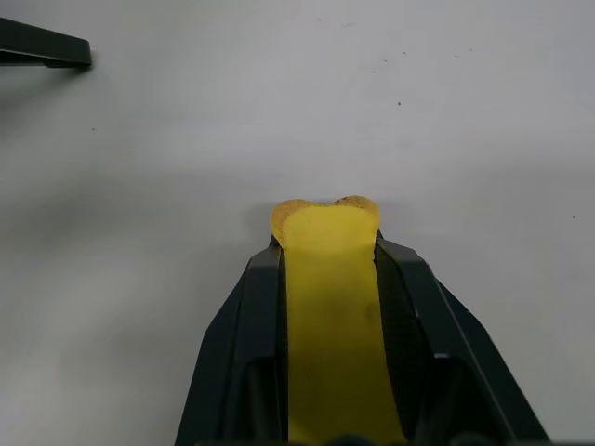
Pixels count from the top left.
The distance separating the point at (191, 243) and the yellow eraser at pixel (330, 278) is roughly 4.9 cm.
The distance from the camera to the point at (191, 243) is 11.6 cm.
The distance from the point at (451, 314) to the point at (351, 167) is 7.0 cm.
Between the point at (339, 255) and the point at (351, 167), the object deeper in the scene is the point at (351, 167).
